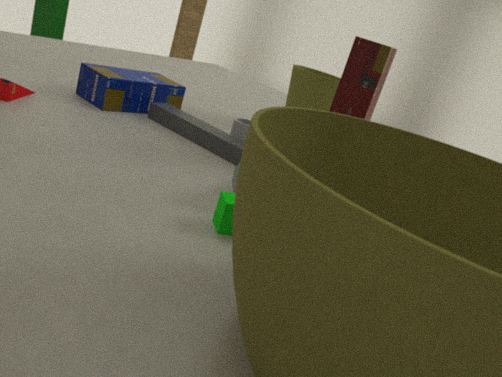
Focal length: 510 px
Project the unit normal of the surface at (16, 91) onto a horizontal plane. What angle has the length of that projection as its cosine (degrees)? 0
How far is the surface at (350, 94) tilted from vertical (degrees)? 0
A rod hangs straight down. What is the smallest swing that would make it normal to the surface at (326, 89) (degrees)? 83
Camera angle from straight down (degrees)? 71
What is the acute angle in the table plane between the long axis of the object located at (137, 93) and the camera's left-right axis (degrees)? 46
